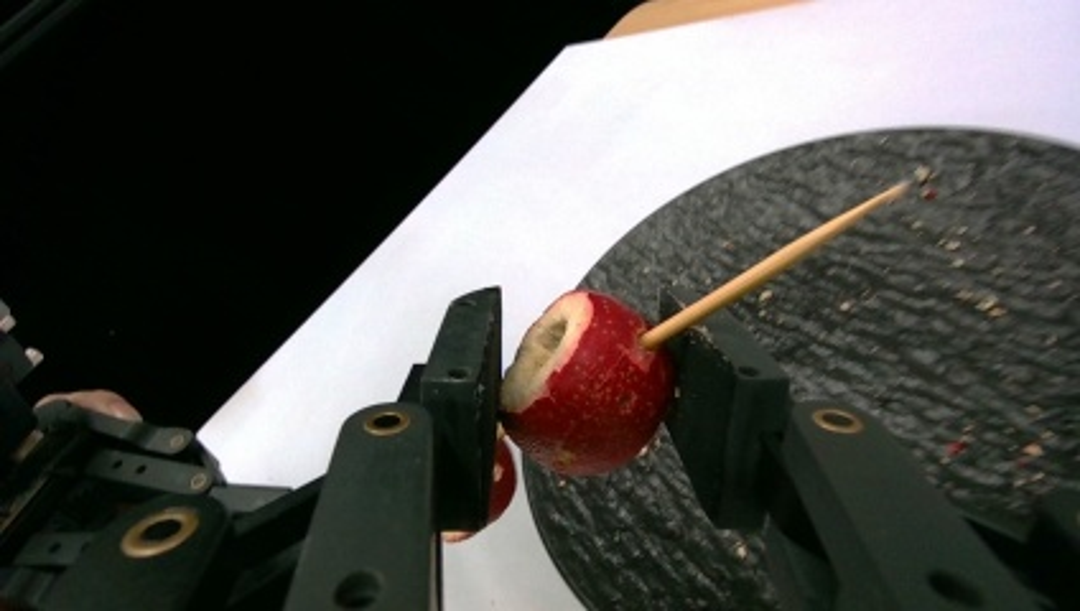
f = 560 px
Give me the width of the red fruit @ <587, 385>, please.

2.6 cm

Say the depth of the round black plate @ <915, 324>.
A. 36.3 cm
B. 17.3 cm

B

